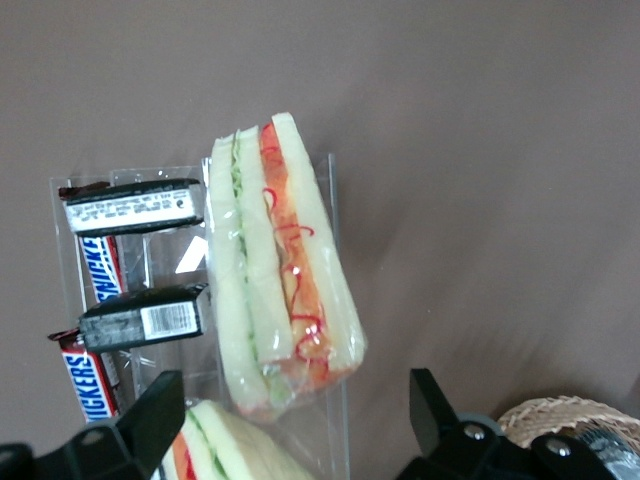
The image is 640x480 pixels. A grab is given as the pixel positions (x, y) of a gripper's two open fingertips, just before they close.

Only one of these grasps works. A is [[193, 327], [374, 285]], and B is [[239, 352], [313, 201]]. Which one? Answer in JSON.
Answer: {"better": "A", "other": "finger_hits_object"}

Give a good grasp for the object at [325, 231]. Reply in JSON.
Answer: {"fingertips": [[201, 318], [351, 237]]}

